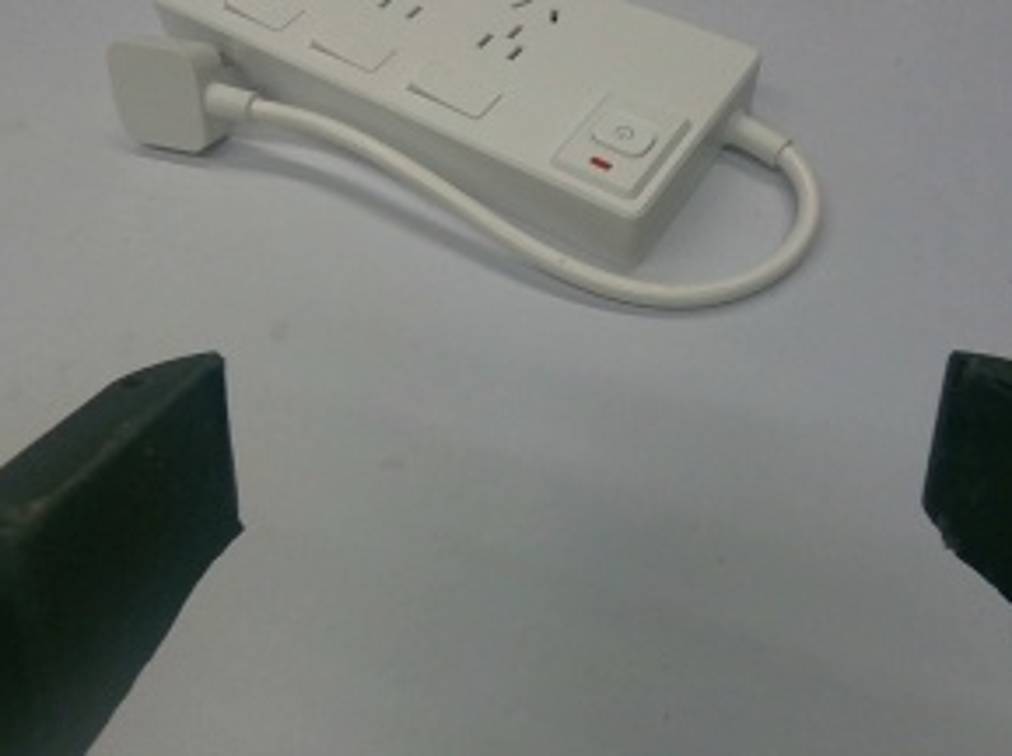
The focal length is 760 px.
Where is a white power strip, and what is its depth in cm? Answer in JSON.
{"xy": [548, 99], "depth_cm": 24.3}
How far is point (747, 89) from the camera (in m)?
0.250
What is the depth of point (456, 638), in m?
0.180
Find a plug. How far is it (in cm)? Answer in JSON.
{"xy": [166, 71], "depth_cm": 25.3}
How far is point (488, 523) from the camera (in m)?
0.195
